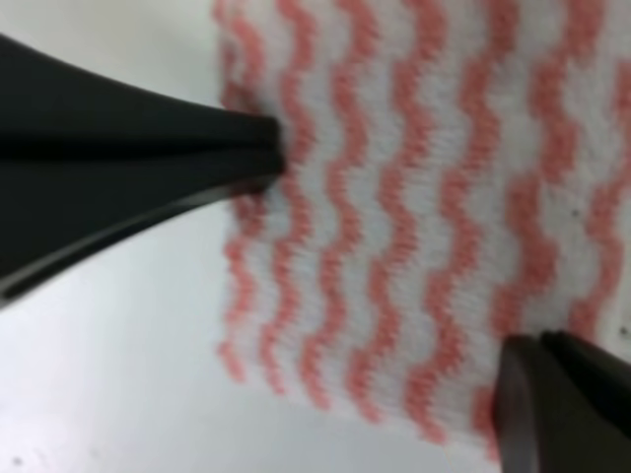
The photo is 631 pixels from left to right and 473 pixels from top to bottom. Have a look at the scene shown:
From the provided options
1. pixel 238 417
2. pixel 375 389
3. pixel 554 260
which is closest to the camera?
pixel 554 260

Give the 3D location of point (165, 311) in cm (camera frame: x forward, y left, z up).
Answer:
(18.7, 4.3, -1.8)

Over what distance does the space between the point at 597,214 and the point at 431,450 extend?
0.07 m

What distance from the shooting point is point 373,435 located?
157 mm

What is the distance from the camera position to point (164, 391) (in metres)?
0.19

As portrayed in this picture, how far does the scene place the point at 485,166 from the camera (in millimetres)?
130

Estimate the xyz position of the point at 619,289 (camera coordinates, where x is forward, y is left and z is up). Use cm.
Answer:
(12.3, -6.4, -0.7)

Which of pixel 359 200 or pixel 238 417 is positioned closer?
pixel 359 200

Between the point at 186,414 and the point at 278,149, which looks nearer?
the point at 278,149

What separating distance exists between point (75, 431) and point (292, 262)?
0.390 feet

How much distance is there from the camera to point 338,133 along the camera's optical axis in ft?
0.47

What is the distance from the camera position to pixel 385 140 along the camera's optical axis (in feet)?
0.46

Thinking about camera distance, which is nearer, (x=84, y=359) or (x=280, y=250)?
(x=280, y=250)

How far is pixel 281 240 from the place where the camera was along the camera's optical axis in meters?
0.15

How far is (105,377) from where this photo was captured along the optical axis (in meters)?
0.21

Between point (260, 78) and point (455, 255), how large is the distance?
6.4 centimetres

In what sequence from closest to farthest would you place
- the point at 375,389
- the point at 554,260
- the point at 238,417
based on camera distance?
the point at 554,260
the point at 375,389
the point at 238,417

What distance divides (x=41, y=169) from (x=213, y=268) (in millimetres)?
74

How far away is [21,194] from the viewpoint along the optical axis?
0.10 metres

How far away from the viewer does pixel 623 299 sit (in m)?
0.12

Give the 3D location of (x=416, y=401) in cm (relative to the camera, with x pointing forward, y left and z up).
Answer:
(14.2, -2.6, -3.5)

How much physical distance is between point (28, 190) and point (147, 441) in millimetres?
124

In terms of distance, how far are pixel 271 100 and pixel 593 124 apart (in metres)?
0.07
